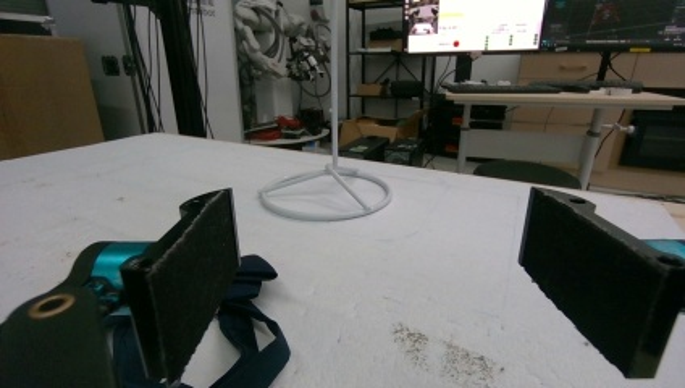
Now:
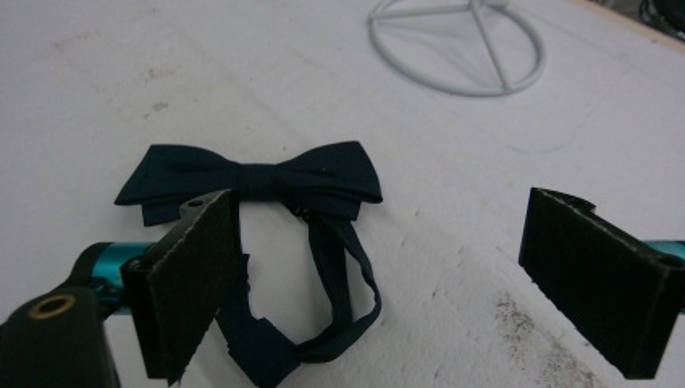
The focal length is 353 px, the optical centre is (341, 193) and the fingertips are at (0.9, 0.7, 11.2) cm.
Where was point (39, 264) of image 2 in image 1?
out of view
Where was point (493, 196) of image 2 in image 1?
[373, 268]
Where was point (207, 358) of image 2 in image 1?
out of view
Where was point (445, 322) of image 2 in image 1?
[352, 356]
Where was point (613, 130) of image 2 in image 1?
[448, 217]
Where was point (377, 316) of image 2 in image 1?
[286, 359]
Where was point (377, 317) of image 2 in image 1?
[287, 362]
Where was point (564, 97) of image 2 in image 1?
[410, 208]
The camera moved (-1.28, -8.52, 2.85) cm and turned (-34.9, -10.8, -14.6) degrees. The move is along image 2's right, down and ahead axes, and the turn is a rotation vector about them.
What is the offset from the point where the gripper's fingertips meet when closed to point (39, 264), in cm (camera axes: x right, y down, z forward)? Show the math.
Match in image 1: out of view, so can't triangulate
Depth ≈ 15.6 cm
Right of the camera ≈ -13.5 cm
Down from the camera ≈ 3.2 cm
Offset = (right, down, depth) − fingertips = (-13.5, 3.2, 15.6) − (0.9, 0.7, 11.2) = (-14.4, 2.5, 4.4) cm
Is that point where the fingertips would close? no
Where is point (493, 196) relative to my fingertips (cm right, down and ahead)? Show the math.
Match in image 1: (373, 268)
Lens distortion: small
Without the rotation = (373, 268) rotated by (34.9, 10.8, 14.6) degrees = (455, 61)
Disparity in y = 61 − 196 = -135 px
Pixels from centre = 61 − 193 = -132 px
Depth = (focal length × move down − pixels from centre × move ahead) ÷ disparity = (353 × (-8.52) − (-132) × 2.85) ÷ (-135) = (-3007.56 − (-376.2)) ÷ (-135) = -2631.36 ÷ (-135) = 19.5 cm
Right of the camera = (x − centre x) × depth ÷ focal length = (493 − 341) × 19.5 ÷ 353 = 8.4 cm
Down from the camera = (y − centre y) × depth ÷ focal length = (196 − 193) × 19.5 ÷ 353 = 0.2 cm
Offset = (right, down, depth) − fingertips = (8.4, 0.2, 19.5) − (0.9, 0.7, 11.2) = (7.5, -0.5, 8.3) cm
Is that point where the fingertips would close? no
